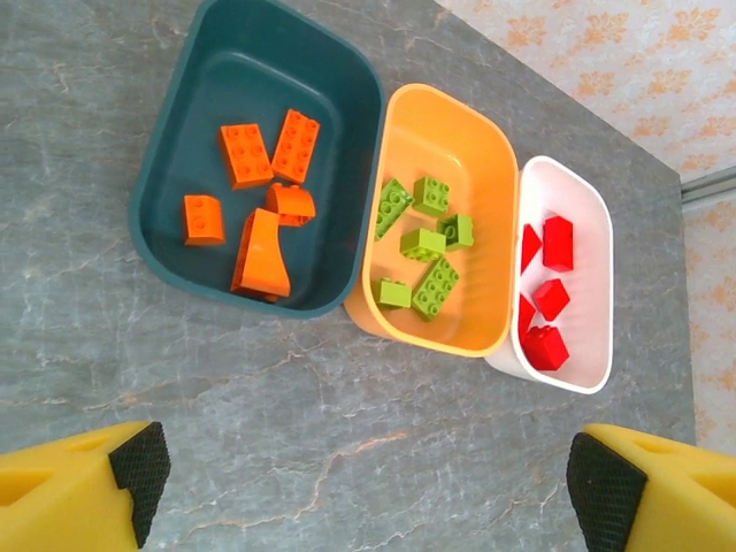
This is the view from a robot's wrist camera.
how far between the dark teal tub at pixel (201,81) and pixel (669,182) Estimated: 78.0 centimeters.
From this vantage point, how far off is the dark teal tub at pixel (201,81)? 37.9 centimeters from the camera.
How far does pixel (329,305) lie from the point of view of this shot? 33.0 centimeters from the camera.
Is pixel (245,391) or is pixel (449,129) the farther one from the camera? Pixel (449,129) is further.
